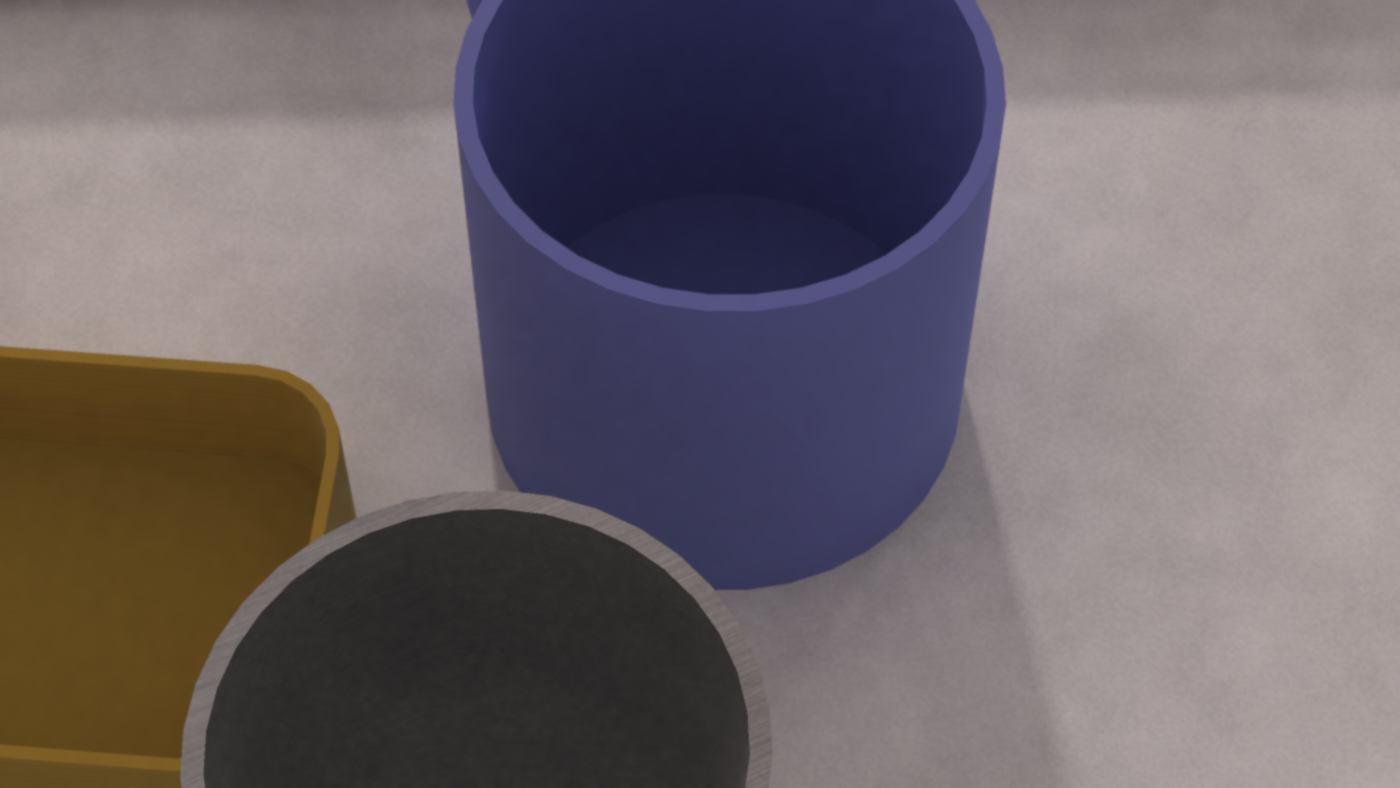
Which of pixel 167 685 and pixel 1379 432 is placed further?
pixel 1379 432

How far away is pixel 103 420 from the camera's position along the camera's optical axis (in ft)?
1.589

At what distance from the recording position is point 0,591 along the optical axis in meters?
0.475

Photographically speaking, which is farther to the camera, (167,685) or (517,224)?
(167,685)

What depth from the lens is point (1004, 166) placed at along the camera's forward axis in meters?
0.531

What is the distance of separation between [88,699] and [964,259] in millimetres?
164

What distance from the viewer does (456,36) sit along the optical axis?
0.548 meters

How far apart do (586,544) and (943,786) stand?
0.102m

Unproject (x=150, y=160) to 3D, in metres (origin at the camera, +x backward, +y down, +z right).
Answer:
(-0.531, -0.045, -0.106)

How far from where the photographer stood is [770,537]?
1.528ft

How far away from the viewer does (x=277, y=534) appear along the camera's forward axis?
0.482 m

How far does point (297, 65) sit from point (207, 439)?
0.305 feet

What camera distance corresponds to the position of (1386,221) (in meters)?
0.524

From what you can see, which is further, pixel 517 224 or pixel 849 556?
pixel 849 556

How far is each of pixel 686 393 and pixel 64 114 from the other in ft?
0.563

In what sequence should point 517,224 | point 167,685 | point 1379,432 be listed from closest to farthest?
point 517,224
point 167,685
point 1379,432

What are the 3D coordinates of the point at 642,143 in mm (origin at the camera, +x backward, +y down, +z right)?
(-504, -46, -10)

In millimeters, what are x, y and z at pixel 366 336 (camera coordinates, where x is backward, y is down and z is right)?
(-508, -11, -61)

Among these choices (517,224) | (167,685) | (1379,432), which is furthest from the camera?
(1379,432)

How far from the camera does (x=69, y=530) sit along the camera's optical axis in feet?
1.581

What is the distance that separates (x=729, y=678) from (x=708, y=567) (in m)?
0.098

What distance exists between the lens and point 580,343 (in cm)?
42.8

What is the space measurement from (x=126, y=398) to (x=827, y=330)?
0.133m
